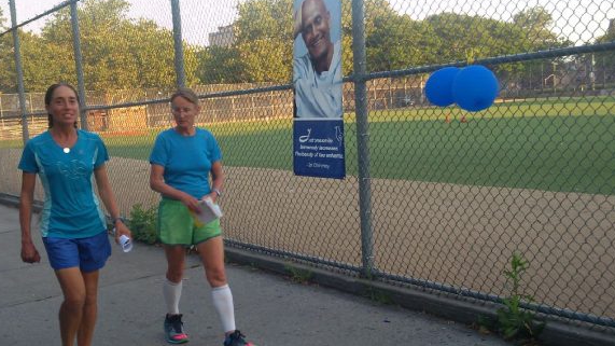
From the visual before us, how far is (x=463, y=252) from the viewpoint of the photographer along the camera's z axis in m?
6.81

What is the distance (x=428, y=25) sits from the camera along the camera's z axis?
5093 mm

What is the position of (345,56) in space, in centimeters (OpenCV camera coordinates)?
(31, -95, 573)

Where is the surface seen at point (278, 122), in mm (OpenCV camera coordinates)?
(-373, -650, 8991)

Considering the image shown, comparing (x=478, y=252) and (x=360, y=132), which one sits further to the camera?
(x=478, y=252)

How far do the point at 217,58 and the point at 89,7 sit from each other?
3637mm

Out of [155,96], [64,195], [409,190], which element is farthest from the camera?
[409,190]

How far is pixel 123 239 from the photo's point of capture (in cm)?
410

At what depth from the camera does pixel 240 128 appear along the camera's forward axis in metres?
10.1

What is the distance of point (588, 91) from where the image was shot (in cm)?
494

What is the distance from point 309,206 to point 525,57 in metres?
6.29

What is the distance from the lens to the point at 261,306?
5.53 metres

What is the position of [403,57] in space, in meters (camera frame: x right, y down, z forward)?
(0.73, -0.88, 5.35)

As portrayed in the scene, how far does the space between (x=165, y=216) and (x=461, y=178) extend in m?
9.44

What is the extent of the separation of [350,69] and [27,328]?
324cm

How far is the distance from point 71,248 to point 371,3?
294 centimetres

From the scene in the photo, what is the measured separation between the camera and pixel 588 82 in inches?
184

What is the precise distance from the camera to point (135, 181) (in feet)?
40.5

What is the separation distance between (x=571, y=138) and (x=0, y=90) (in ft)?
56.1

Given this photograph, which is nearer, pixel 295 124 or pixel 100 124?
pixel 295 124

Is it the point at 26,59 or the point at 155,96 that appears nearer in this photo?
the point at 155,96

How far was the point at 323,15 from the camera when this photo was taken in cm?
562

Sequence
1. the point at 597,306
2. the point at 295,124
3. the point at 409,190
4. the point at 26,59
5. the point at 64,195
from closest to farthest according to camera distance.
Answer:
the point at 64,195
the point at 597,306
the point at 295,124
the point at 409,190
the point at 26,59
